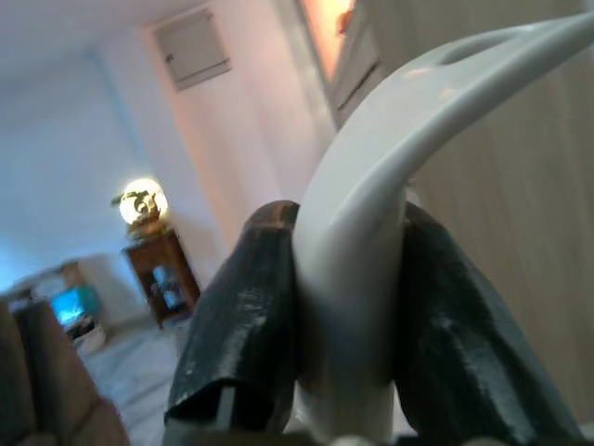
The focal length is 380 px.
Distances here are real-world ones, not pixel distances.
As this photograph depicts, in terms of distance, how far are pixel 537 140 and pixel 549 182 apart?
106 mm

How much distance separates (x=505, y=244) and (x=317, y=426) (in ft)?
3.286

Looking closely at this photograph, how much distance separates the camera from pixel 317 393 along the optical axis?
0.073m

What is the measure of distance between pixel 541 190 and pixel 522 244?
13.8 centimetres

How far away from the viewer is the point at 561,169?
2.924 ft

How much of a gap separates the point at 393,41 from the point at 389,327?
3.188ft

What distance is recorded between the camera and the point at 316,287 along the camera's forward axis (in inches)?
2.47

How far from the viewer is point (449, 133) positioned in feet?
0.208

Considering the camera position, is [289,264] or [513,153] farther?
[513,153]

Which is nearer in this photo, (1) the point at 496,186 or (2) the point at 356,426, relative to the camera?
(2) the point at 356,426

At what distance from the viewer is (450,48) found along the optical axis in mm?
71

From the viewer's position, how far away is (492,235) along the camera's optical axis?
933 mm

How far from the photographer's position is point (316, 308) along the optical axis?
6.4 cm

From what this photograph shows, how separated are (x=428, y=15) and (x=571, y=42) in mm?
974

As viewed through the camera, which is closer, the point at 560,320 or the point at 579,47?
the point at 579,47

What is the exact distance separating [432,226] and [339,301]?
24 mm

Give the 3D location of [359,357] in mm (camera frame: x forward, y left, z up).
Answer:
(67, -11, -25)

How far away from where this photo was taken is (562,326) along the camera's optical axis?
0.977 m

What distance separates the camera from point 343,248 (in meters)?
0.058

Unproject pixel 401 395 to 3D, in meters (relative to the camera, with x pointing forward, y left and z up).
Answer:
(0.064, -0.018, -0.030)

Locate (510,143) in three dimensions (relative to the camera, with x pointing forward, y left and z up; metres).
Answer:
(0.886, -0.501, 0.174)
